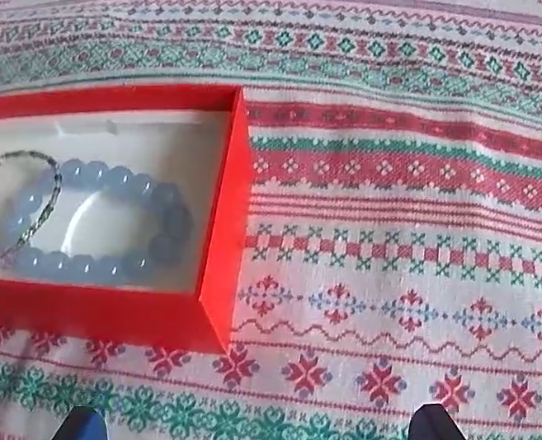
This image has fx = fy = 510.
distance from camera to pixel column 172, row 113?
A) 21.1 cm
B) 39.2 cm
A)
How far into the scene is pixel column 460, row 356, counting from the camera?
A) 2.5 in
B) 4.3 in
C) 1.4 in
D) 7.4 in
D)
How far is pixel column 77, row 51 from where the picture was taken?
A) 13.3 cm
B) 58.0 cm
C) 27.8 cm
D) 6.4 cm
C)
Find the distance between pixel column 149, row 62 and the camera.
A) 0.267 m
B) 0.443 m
A)
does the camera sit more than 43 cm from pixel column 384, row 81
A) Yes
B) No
B)
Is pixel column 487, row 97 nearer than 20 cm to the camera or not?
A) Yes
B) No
B)
